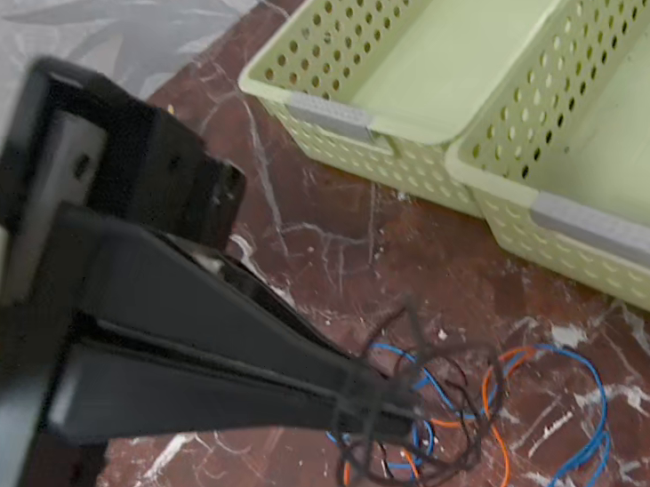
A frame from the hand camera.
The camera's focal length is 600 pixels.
**Question:** So how far away from us is the spot at (516, 297) in this picture (centimetres)? Format: JSON
**Answer:** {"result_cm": 35.3}

**Question:** Which is at less depth: the spot at (247, 106) or the spot at (553, 256)? Format: JSON
**Answer:** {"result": "spot at (553, 256)"}

**Question:** Is the camera closer to the spot at (112, 203) than to the spot at (560, 476)? Format: JSON
**Answer:** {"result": true}

**Question:** Along the viewing direction, how far away is the spot at (357, 175) (centimetres)? Format: JSON
**Answer:** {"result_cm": 48.8}

**Question:** Tell me how far into the scene the spot at (368, 98) sits, measured from the camera. (Unit: centimetres) Format: JSON
**Answer:** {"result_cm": 53.2}

**Question:** How far apart are the spot at (368, 98) and the spot at (553, 256) in real space, point to point (centimetres)? Format: JSON
**Answer:** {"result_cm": 25.3}

